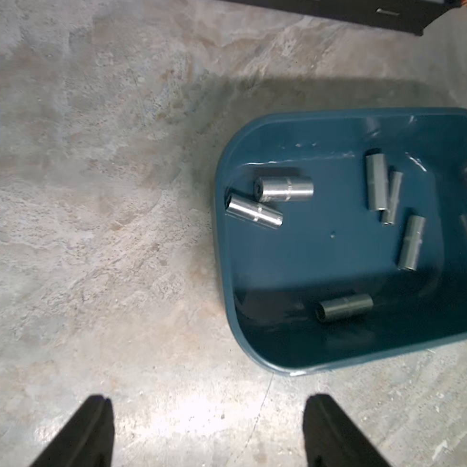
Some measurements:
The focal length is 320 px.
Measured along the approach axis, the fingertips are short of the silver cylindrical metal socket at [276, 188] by eighteen centimetres.
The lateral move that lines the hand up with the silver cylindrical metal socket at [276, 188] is five centimetres to the right.
